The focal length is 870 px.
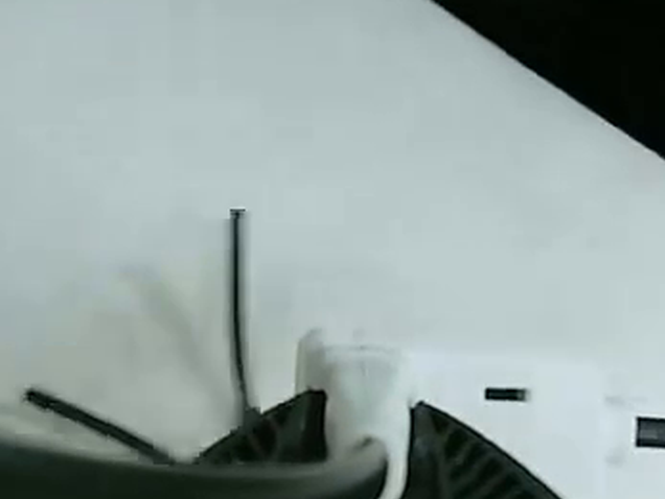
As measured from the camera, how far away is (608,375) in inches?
13.49

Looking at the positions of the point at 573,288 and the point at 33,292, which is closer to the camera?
the point at 33,292

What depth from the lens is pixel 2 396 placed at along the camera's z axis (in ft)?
0.957

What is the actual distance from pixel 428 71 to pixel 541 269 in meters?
0.125

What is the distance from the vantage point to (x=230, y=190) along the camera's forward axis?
1.202ft

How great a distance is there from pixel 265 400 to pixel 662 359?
167mm

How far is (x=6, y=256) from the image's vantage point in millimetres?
327

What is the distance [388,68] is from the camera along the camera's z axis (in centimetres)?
43.4

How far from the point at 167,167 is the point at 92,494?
30.7cm

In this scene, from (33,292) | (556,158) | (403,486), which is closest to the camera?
(403,486)

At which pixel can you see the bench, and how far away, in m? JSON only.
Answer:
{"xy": [2, 81], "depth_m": 0.381}

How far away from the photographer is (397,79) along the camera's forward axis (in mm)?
430

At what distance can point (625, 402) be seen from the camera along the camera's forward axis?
336 mm

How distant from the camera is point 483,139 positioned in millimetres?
415

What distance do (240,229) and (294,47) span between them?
119 millimetres

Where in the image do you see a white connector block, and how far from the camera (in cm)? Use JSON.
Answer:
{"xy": [355, 390], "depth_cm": 12.7}

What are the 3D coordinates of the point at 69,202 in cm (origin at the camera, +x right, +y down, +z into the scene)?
(-10.2, -1.8, 34.7)

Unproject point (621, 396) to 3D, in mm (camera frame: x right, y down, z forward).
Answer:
(114, 58, 337)

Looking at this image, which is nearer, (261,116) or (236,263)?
(236,263)
